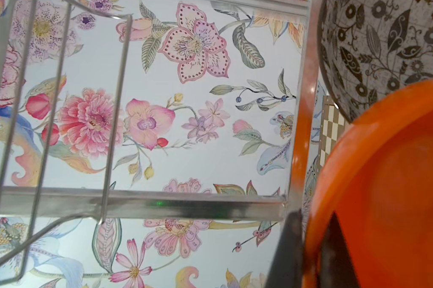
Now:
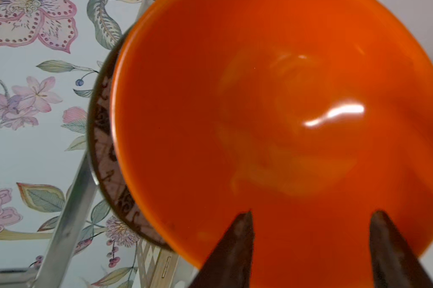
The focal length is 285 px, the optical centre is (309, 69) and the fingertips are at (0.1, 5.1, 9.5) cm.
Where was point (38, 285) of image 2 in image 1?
[288, 205]
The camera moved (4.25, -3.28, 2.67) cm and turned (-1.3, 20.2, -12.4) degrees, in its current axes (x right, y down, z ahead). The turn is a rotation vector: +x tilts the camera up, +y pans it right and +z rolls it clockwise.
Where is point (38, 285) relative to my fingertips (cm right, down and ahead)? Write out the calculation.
Match in image 1: (288, 205)
Lens distortion: small
With the camera's turn undone = (288, 205) rotated by (1.3, -20.2, 12.4) degrees = (149, 192)
Shift in x = 149 - 38 = 111 px
Pixels from centre = 149 - 309 = -160 px
Depth = (focal length * move right - pixels from centre * move ahead) / shift = (285 * 4.25 - (-160) * 2.67) / 111 = (1211.25 - (-427.2)) / 111 = 1638.45 / 111 = 14.8 cm
Right of the camera ~ -14.1 cm
Down from the camera ~ 10.5 cm
Offset = (right, down, depth) - fingertips = (-14.1, 10.5, 14.8) - (0.1, 5.1, 9.5) = (-14.2, 5.4, 5.3) cm
Between the fingers? no
